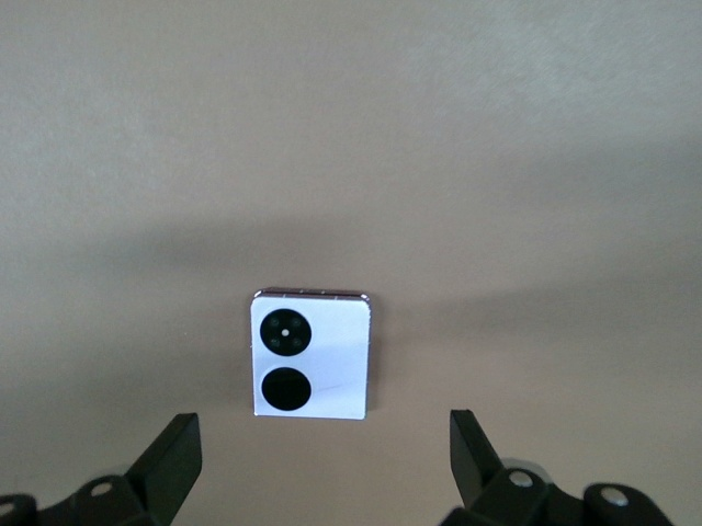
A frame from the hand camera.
Q: Of the point at (395,311) and the point at (400,64), which one is farther from the camera?
A: point at (395,311)
Q: The point at (189,509) and the point at (545,192): distance in centimeters?
A: 32.9
Q: How far does the point at (545,192) lie from the point of view of this shot in centimeters?
A: 24.7
